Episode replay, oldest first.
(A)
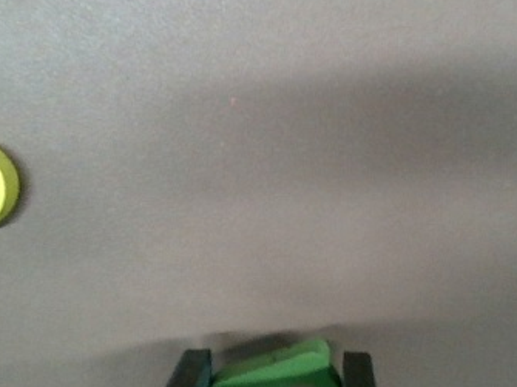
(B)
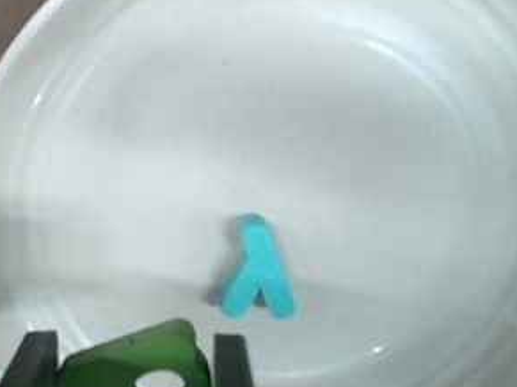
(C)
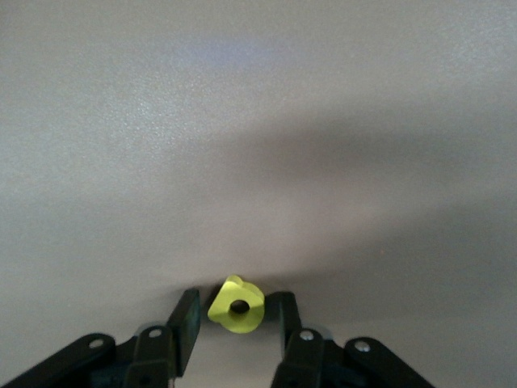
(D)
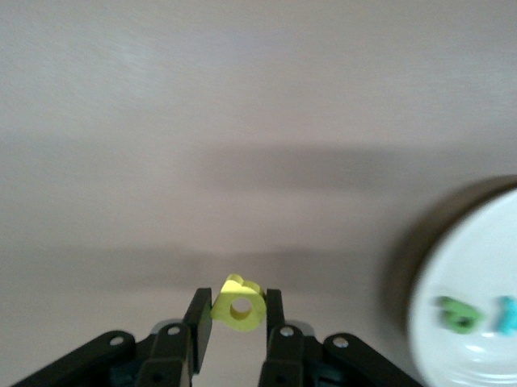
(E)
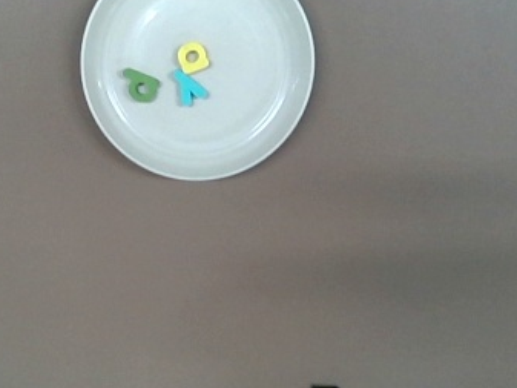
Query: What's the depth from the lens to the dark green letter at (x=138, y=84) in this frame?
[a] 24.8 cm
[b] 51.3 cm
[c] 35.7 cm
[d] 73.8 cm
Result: [b]
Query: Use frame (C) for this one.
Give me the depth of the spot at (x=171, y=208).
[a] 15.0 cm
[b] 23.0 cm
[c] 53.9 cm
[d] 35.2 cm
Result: [a]
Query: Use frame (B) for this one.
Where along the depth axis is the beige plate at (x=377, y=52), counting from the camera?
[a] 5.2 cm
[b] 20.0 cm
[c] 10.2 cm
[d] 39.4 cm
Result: [b]
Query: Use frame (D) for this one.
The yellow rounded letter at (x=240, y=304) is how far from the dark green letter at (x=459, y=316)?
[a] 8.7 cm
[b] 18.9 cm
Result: [b]
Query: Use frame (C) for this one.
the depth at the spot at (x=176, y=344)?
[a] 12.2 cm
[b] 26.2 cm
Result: [a]
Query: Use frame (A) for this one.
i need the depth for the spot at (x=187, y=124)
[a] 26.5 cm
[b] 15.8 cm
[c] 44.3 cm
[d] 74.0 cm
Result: [b]
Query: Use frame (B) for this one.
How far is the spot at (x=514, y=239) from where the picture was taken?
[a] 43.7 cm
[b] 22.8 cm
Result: [b]
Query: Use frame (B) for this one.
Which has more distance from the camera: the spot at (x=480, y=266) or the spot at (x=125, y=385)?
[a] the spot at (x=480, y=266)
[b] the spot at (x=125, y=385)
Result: [a]
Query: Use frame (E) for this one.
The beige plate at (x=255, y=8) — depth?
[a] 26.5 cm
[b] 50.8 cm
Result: [b]
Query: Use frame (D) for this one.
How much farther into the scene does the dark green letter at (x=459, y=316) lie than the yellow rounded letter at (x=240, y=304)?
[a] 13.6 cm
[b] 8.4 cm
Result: [b]
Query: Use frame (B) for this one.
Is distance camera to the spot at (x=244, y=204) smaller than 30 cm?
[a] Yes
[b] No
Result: [a]
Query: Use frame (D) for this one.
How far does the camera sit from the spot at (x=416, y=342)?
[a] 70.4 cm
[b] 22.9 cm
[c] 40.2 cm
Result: [b]
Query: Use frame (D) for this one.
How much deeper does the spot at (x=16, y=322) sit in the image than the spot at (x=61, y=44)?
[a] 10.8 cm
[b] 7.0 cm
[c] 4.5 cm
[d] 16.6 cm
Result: [c]
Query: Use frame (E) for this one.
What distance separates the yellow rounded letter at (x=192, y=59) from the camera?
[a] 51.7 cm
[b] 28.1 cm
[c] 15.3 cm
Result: [a]
